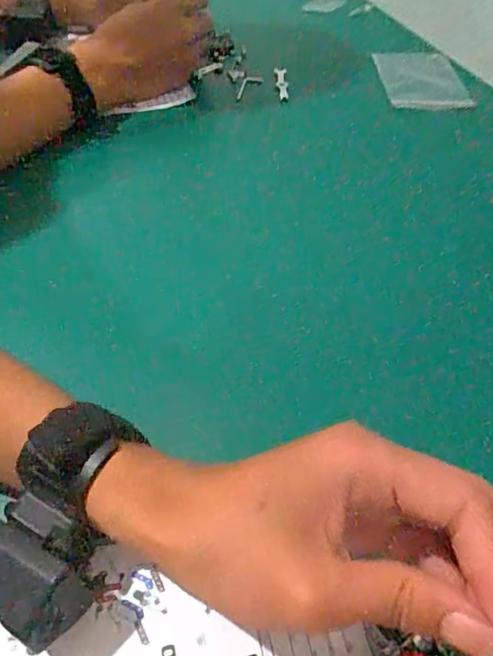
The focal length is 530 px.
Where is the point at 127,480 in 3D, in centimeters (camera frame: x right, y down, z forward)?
(-4.9, 6.3, 21.8)

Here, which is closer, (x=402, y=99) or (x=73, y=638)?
(x=73, y=638)

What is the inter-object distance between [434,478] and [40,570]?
16.1cm

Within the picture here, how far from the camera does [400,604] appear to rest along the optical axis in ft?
0.578

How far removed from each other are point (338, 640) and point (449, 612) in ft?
0.260

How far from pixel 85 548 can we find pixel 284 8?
2.778 feet

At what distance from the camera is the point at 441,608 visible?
175mm

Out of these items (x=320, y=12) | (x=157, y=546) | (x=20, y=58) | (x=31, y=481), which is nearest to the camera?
(x=157, y=546)

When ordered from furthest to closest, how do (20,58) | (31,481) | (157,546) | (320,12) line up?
(320,12), (20,58), (31,481), (157,546)

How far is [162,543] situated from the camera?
0.201m

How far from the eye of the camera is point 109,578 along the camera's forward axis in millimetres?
250

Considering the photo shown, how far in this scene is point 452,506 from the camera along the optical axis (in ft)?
0.586

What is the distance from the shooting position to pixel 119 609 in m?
0.242

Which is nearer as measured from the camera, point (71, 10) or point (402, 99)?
point (402, 99)

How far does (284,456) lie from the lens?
201mm

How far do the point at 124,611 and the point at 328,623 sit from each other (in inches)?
4.34

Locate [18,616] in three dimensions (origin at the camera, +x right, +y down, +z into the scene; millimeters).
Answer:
(-90, 114, 208)

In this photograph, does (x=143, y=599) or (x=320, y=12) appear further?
(x=320, y=12)

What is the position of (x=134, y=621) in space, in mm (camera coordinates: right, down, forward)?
(-51, 133, 239)

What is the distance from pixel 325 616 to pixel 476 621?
1.91 inches

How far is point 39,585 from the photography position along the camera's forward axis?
8.44 inches

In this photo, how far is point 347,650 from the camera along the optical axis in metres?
0.232
